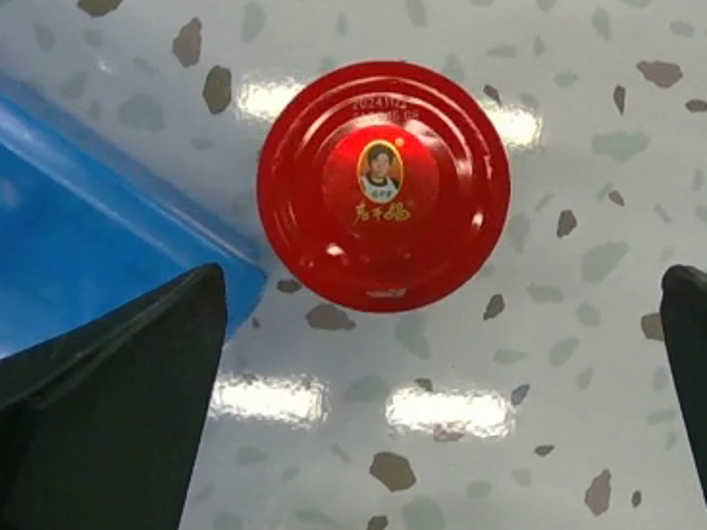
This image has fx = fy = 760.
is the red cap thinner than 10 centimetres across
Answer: Yes.
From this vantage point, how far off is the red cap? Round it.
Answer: 19 centimetres.
